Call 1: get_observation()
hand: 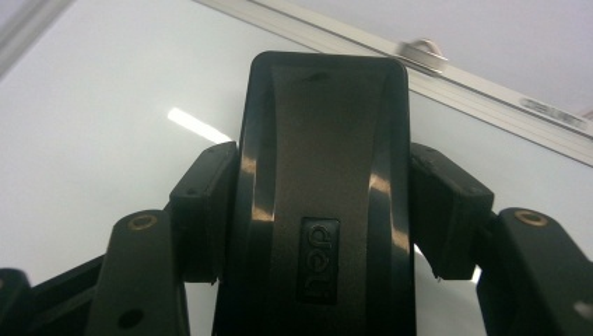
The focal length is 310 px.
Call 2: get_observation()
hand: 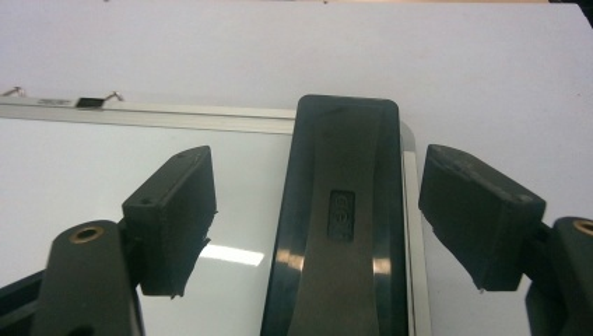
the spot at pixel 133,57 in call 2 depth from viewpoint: 235 millimetres.
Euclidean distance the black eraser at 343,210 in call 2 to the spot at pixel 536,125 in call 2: 149 millimetres.
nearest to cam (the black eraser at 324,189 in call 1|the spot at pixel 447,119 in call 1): The black eraser at 324,189 in call 1.
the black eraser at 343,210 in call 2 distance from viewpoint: 123 millimetres.
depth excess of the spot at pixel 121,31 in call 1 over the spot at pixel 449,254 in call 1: 65 millimetres.
